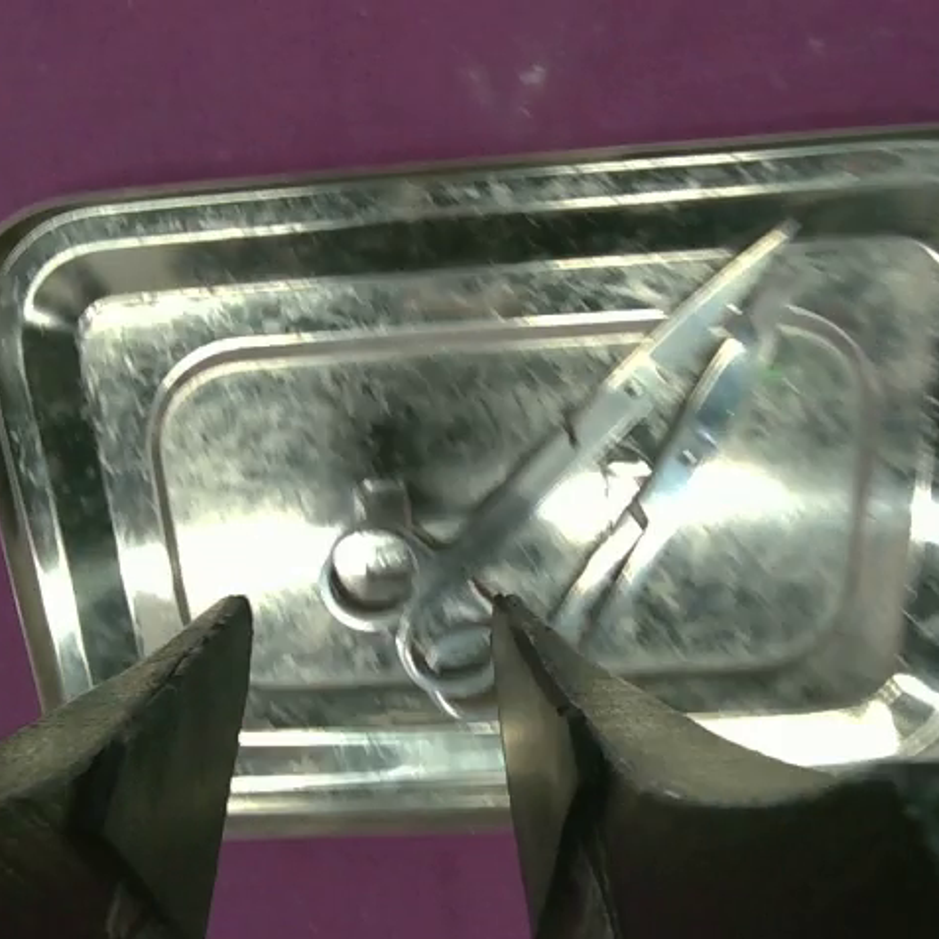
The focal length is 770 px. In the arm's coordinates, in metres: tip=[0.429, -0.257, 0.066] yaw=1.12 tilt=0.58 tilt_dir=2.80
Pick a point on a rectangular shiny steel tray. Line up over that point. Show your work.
Rectangular shiny steel tray: at (195, 363)
Spot straight below the gripper: (395, 526)
Gap right in the picture: about -0.047 m
Gap up in the picture: about 0.040 m
Picture right, in the arm's axes = (cos(yaw), sin(yaw)) = (cos(1.12), sin(1.12)) = (0.436, 0.900)
Picture up, in the arm's axes = (-sin(yaw), cos(yaw)) = (-0.900, 0.436)
Move = gap right * picture right + gap up * picture up = -0.047 * (0.436, 0.900) + 0.040 * (-0.900, 0.436) = (-0.056, -0.025) m
Goal = tip + move = (0.429, -0.257) + (-0.056, -0.025) = (0.373, -0.282) m
Length of the move = sqrt((-0.056)^2 + (-0.025)^2) = 0.061 m
Lined up before moving (within 0.02 m)? 0.061 >= 0.02, so no
